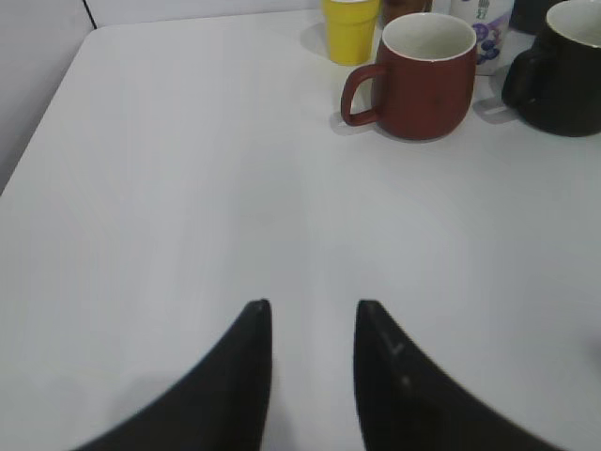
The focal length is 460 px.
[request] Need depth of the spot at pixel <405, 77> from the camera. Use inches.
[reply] 14.8 inches
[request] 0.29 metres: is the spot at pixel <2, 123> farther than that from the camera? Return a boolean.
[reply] true
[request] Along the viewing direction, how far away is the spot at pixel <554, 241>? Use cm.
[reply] 33.8 centimetres
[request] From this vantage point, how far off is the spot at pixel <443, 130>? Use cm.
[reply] 41.0 centimetres
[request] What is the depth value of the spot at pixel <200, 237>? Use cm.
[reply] 36.2 centimetres
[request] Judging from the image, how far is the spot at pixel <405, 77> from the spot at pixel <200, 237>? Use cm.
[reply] 20.8 centimetres
